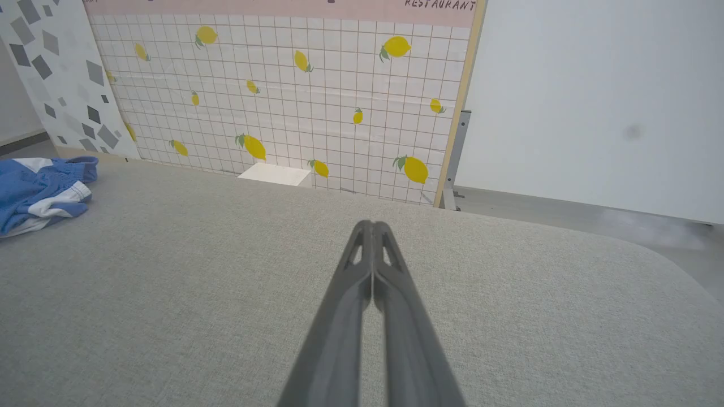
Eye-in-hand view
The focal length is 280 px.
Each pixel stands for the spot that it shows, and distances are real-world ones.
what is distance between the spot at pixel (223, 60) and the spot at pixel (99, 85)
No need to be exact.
587 mm

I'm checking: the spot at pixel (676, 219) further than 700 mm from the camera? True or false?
true

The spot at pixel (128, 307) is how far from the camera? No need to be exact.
259 mm

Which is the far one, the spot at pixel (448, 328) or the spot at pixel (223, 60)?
the spot at pixel (223, 60)

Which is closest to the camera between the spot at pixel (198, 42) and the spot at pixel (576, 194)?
the spot at pixel (198, 42)

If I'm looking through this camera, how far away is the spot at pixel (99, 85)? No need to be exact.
1033 mm

